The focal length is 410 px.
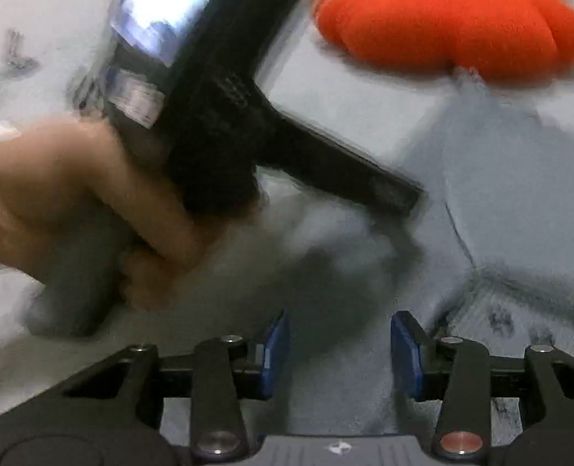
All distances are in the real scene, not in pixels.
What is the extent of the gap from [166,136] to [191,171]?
22 mm

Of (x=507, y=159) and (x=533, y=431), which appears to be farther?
(x=507, y=159)

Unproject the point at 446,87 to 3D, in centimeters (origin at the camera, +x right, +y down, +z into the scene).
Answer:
(16.8, -15.6, 39.8)

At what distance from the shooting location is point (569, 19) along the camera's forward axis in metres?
0.372

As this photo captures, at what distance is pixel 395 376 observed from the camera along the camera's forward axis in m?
0.168

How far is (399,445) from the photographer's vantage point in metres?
0.055

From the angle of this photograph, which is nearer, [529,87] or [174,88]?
[174,88]

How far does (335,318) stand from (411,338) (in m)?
0.099

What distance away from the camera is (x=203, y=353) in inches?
3.54

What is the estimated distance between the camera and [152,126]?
133 millimetres

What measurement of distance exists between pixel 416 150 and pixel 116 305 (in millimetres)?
241

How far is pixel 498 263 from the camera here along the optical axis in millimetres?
206

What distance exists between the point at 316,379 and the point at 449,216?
13.4 centimetres

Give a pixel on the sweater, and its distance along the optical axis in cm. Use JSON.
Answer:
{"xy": [531, 194], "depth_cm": 24.7}

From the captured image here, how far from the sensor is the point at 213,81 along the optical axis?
128 mm

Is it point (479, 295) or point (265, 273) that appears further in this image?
point (265, 273)

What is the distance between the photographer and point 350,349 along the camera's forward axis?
0.600 feet

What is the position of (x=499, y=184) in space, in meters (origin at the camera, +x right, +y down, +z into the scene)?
(0.148, -0.034, 0.260)
